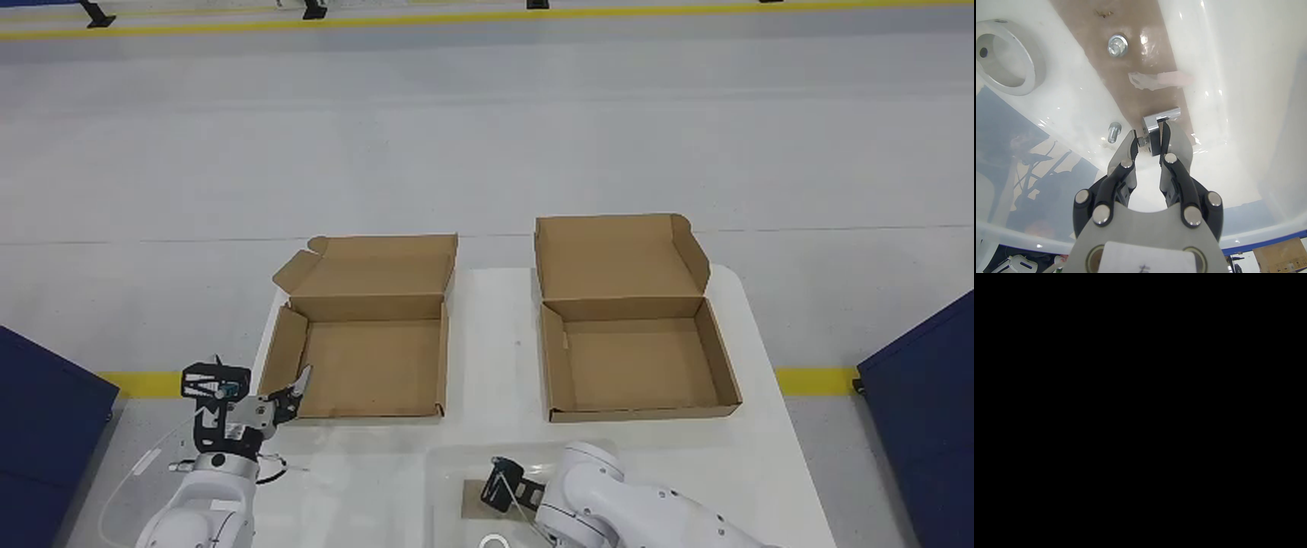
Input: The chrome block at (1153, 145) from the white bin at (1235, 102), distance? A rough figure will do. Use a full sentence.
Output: The vector from the chrome block at (1153, 145) to the white bin at (1235, 102) has a length of 9 centimetres.
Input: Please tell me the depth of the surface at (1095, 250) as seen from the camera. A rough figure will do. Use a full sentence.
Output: In this image, the depth of the surface at (1095, 250) is roughly 5 centimetres.
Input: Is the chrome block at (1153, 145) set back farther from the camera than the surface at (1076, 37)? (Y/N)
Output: Y.
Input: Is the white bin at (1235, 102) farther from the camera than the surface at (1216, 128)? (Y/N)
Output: N.
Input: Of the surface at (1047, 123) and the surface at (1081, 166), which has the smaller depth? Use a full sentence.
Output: The nearer to the camera, of the surface at (1047, 123) and the surface at (1081, 166), is the surface at (1047, 123).
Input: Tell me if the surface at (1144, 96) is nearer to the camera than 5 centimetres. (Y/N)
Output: N.
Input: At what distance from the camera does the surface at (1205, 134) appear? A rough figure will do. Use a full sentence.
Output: The range from the camera to the surface at (1205, 134) is 15 centimetres.
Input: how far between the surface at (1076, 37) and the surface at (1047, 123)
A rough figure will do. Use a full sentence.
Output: The distance from the surface at (1076, 37) to the surface at (1047, 123) is 9 centimetres.
